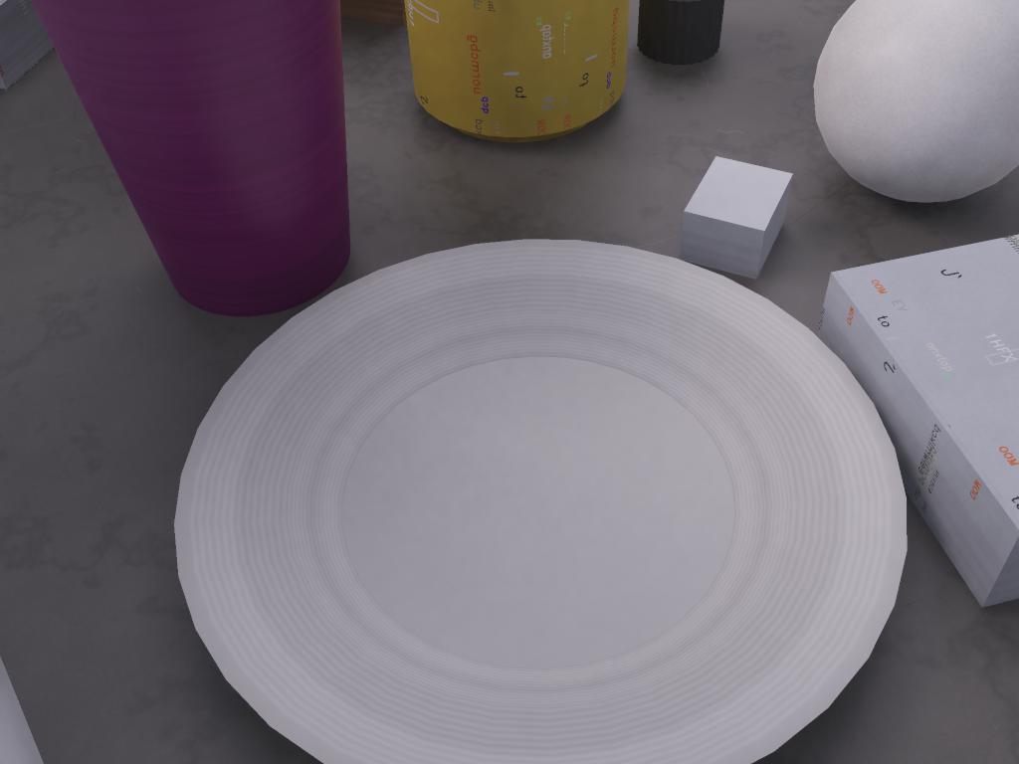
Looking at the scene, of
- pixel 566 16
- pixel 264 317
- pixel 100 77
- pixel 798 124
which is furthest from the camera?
pixel 798 124

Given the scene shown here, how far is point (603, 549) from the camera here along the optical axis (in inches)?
9.39

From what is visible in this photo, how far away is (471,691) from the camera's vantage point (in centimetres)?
21.0

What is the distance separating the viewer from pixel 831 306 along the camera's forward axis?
26.9 centimetres

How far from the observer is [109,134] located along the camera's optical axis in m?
0.261

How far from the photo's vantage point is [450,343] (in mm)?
281

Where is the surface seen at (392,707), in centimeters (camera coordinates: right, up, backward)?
(-2.2, -6.2, -20.5)

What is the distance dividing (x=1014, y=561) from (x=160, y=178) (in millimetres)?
212

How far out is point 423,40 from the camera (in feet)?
1.123

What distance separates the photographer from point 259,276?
0.291m

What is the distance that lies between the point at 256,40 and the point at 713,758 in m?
0.178

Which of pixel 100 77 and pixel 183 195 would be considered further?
pixel 183 195

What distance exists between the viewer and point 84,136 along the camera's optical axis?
1.215 feet

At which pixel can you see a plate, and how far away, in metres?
(540, 515), 0.245 metres

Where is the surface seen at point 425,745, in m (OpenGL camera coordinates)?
(-0.016, -0.067, -0.198)

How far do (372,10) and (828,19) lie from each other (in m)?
0.175

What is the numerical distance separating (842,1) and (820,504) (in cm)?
26.1

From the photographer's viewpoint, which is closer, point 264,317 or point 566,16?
point 264,317
